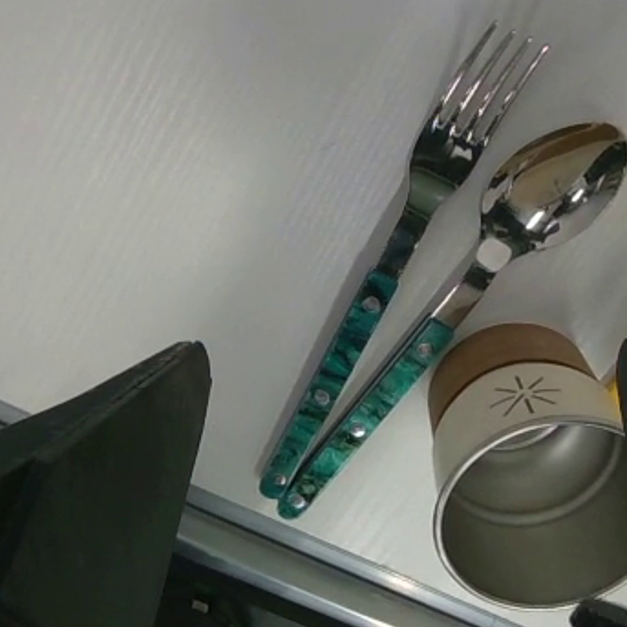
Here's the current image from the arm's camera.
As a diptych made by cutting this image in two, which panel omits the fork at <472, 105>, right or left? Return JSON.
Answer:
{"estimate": "left"}
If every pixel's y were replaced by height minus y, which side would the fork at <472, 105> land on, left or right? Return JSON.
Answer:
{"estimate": "right"}
